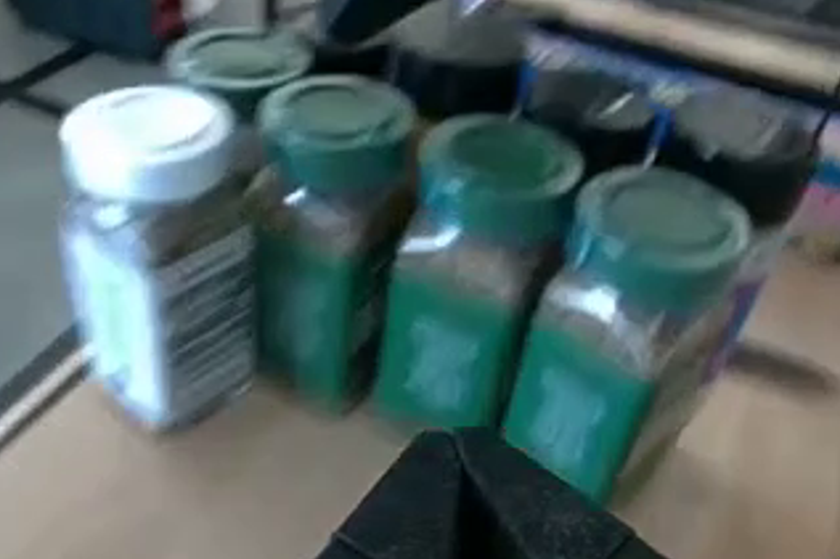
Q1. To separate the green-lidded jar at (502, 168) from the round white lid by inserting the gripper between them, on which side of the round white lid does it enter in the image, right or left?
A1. right

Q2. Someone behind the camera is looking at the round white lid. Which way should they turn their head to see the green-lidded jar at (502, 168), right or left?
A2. right

